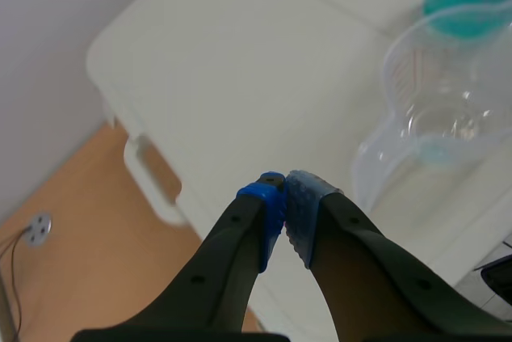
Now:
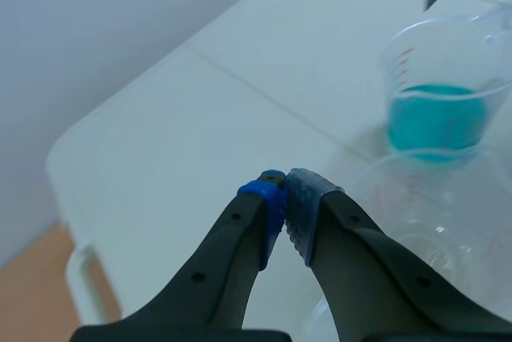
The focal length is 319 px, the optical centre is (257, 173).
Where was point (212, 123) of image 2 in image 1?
[244, 16]
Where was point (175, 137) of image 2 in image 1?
[208, 33]
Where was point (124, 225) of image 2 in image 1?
[171, 115]
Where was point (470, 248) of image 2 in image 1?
[494, 111]
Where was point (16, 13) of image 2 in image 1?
out of view
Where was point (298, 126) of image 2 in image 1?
[331, 13]
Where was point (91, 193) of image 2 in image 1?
[135, 91]
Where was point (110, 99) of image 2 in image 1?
[135, 0]
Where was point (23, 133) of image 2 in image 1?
[51, 43]
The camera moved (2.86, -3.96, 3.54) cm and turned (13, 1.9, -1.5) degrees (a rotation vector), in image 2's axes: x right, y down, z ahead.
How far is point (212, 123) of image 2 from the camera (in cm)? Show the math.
Same point in image 1: (244, 16)
Lens distortion: small
With the camera's turn undone = (244, 16) rotated by (-13, -1.9, 1.5) degrees = (238, 98)
Shift in x = 238 − 212 = 26 px
Pixels from centre = 238 − 257 = -19 px
Depth = (focal length × move right − pixels from centre × move ahead) ÷ shift = (319 × 2.86 − (-19) × 3.54) ÷ 26 = (912.34 − (-67.26)) ÷ 26 = 979.6 ÷ 26 = 37.7 cm
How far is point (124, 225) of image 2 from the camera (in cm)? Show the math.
Same point in image 1: (171, 115)
Lens distortion: small
With the camera's turn undone = (171, 115) rotated by (-13, -1.9, 1.5) degrees = (162, 185)
Shift in y = 185 − 225 = -40 px
Pixels from centre = 185 − 173 = 12 px
Depth = (focal length × move down − pixels from centre × move ahead) ÷ shift = (319 × (-3.96) − 12 × 3.54) ÷ (-40) = (-1263.24 − 42.48) ÷ (-40) = -1305.72 ÷ (-40) = 32.6 cm
